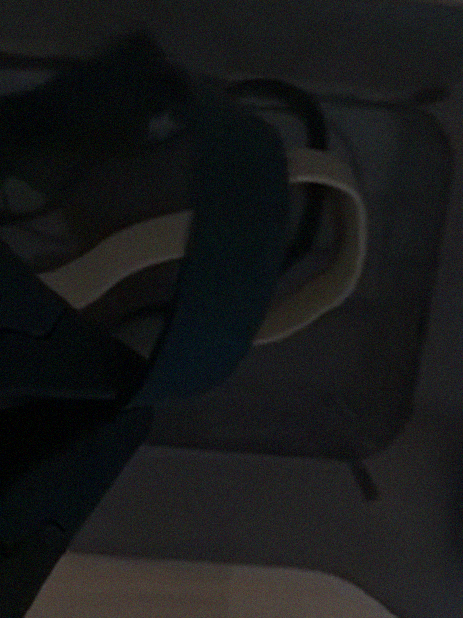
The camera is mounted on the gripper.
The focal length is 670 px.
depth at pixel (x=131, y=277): 20cm
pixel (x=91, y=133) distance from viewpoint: 20cm
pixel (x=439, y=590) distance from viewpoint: 16cm
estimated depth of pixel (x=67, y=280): 20cm
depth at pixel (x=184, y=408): 22cm
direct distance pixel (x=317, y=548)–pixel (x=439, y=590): 4cm
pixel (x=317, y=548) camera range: 18cm
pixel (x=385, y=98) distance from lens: 20cm
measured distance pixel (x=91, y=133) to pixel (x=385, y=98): 9cm
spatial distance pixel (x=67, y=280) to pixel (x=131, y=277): 2cm
